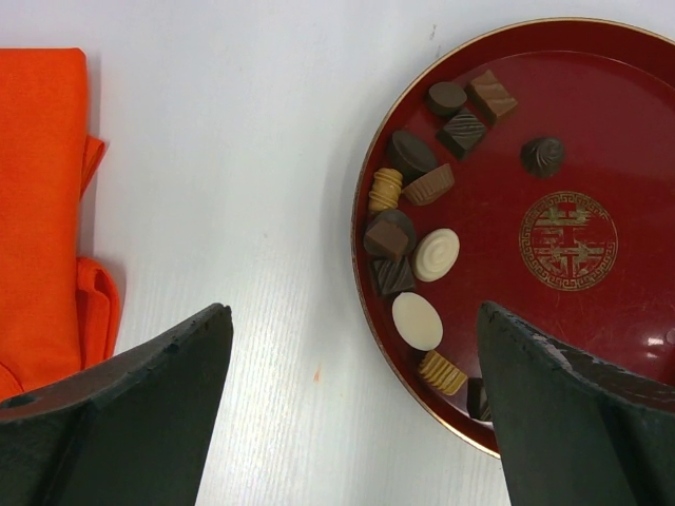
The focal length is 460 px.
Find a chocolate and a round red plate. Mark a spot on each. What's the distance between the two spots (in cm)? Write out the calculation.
Chocolate: at (461, 134), depth ≈ 31.0 cm
Round red plate: at (669, 281), depth ≈ 31.5 cm
Offset in the image plane ≈ 17.8 cm
Depth offset = 31.5 - 31.0 = 0.5 cm
Distance = sqrt(offset in the image plane^2 + depth offset^2) = sqrt(17.8^2 + 0.5^2) = 17.8 cm
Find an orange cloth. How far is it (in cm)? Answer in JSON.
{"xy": [11, 305], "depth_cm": 28.9}
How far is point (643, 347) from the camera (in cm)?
30.9
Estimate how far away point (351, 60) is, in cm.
33.1
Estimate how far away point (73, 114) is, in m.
0.304
